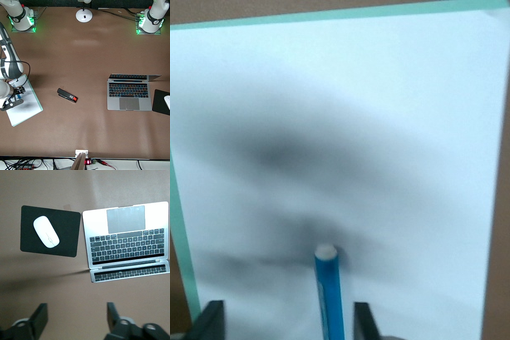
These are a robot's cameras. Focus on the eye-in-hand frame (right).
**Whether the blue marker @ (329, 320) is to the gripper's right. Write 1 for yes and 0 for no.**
1

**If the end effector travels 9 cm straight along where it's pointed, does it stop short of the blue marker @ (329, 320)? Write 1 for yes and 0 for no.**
0

